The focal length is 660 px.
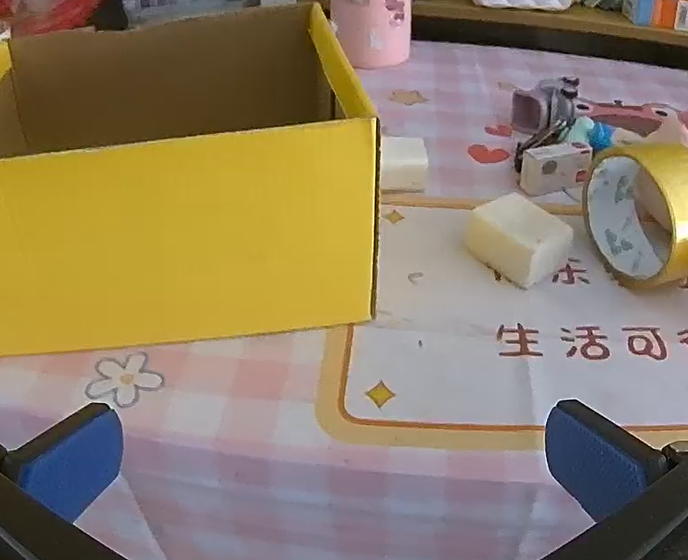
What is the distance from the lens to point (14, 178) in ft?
0.861

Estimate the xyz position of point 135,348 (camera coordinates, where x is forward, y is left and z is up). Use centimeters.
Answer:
(33.8, 11.1, -3.7)

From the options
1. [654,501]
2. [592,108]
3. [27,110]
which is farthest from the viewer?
[592,108]

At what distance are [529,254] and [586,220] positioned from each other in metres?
0.072

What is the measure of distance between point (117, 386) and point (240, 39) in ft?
0.887

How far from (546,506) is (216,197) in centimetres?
20.6

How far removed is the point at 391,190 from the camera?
1.505 feet

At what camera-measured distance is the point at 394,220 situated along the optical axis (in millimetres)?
435

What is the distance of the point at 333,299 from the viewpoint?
0.340m

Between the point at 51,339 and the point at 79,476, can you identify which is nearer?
the point at 79,476

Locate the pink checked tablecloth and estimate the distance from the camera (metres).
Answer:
(247,435), 0.295 metres

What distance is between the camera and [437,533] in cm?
29.5

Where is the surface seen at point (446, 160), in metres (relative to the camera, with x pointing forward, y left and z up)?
(0.499, -0.079, 0.091)

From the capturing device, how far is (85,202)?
278 millimetres

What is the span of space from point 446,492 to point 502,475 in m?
0.026

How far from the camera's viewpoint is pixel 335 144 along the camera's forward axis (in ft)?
0.957

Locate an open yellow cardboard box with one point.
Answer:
[150,232]

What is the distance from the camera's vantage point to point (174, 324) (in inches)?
13.10

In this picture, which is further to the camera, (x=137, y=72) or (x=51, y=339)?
(x=137, y=72)
